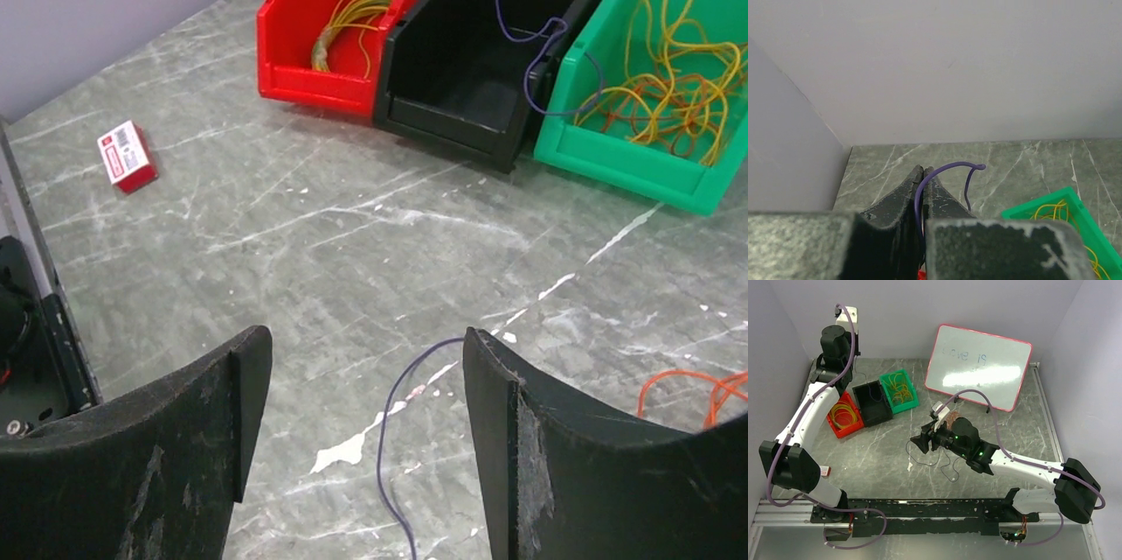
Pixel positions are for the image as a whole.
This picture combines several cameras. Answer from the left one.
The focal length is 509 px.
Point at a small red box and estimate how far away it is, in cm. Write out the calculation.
Pixel: (127, 155)
Endpoints: (104, 166), (147, 149)
Size in the image = √((147 - 104)² + (166 - 149)²) = 46 px
Real size ≈ 4.2 cm
Depth = focal length · real size / size in the image = 509 · 4.2 / 46 = 46.5 cm
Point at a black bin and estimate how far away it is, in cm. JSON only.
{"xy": [443, 117], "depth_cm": 37.1}
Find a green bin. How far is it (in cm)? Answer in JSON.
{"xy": [628, 169], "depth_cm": 33.2}
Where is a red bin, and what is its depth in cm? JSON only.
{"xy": [313, 82], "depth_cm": 42.1}
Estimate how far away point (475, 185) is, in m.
0.391
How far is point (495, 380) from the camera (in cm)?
10.4
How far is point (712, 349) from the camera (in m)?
0.304
